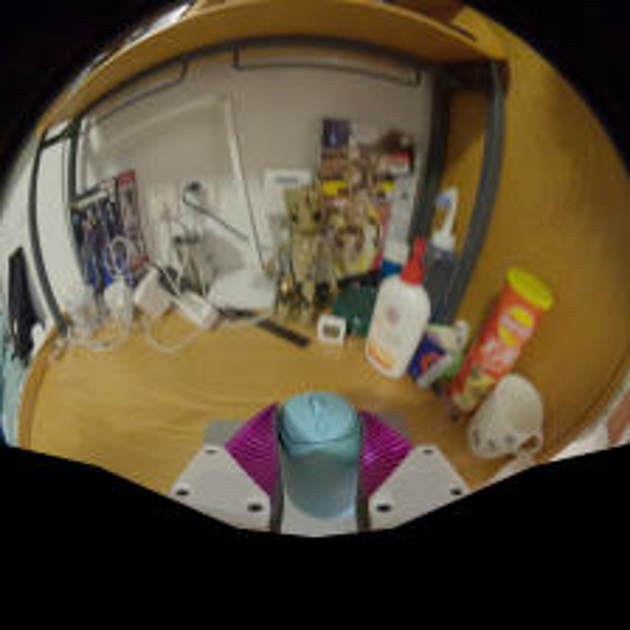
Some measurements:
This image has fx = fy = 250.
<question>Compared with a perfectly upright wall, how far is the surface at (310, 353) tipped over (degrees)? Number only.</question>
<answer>90</answer>
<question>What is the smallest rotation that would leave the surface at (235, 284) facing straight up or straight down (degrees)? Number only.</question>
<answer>3</answer>
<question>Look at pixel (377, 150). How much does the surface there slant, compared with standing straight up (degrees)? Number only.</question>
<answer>1</answer>
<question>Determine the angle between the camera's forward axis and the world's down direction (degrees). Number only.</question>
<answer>52</answer>
